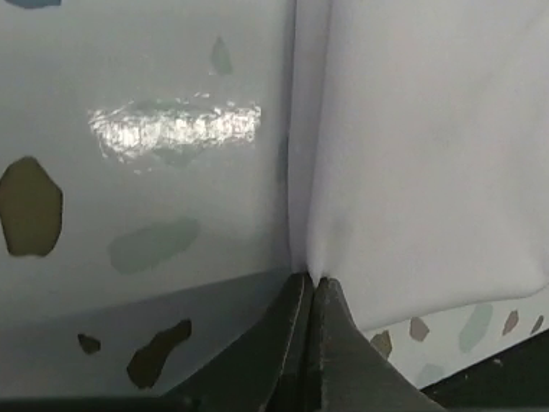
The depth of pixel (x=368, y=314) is 16.3 cm.
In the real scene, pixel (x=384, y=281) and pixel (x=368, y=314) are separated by 1.1 cm, point to point.
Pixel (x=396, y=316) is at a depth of 17.0 cm.
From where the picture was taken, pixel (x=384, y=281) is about 16.2 cm away.
